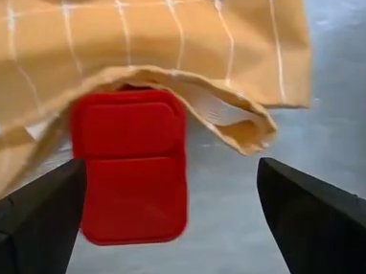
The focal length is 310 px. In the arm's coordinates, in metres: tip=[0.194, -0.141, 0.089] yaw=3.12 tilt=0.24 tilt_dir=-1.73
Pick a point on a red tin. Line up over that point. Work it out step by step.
Red tin: at (130, 170)
Where the gripper would land: (171, 164)
Offset right in the picture ≈ -0.016 m
Offset up in the picture ≈ -0.002 m
Picture right, in the arm's axes = (cos(yaw), sin(yaw)) = (cos(3.12), sin(3.12)) = (-1.000, 0.022)
Picture up, in the arm's axes = (-sin(yaw), cos(yaw)) = (-0.022, -1.000)
Move = offset right * picture right + offset up * picture up = -0.016 * (-1.000, 0.022) + (-0.002) * (-0.022, -1.000) = (0.016, 0.002) m
Goal = tip + move = (0.194, -0.141) + (0.016, 0.002) = (0.210, -0.139) m
Distance to move = sqrt(0.016^2 + 0.002^2) = 0.016 m
Already lined up (within 0.02 m)? 0.016 < 0.02, so yes
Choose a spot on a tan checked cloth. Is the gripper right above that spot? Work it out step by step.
Tan checked cloth: at (126, 31)
Where the gripper would land: (171, 164)
Offset right in the picture ≈ -0.019 m
Offset up in the picture ≈ 0.062 m
Picture right, in the arm's axes = (cos(yaw), sin(yaw)) = (cos(3.12), sin(3.12)) = (-1.000, 0.022)
Picture up, in the arm's axes = (-sin(yaw), cos(yaw)) = (-0.022, -1.000)
Move = offset right * picture right + offset up * picture up = -0.019 * (-1.000, 0.022) + 0.062 * (-0.022, -1.000) = (0.018, -0.062) m
Goal = tip + move = (0.194, -0.141) + (0.018, -0.062) = (0.212, -0.203) m
Distance to move = sqrt(0.018^2 + (-0.062)^2) = 0.065 m
Lined up (within 0.02 m)? 0.065 >= 0.02, so no
